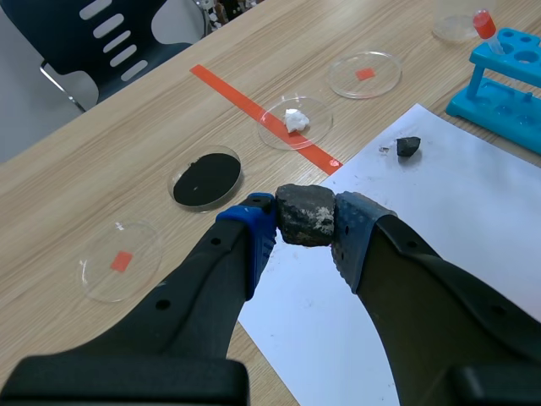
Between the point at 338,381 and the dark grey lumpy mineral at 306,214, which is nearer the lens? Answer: the dark grey lumpy mineral at 306,214
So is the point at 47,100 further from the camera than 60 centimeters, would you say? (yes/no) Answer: yes
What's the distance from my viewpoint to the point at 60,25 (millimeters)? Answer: ~862 millimeters
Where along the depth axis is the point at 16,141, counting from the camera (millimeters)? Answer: ~1025 millimeters
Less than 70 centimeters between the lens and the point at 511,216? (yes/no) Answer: yes
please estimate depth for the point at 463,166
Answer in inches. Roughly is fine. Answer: ~12 inches
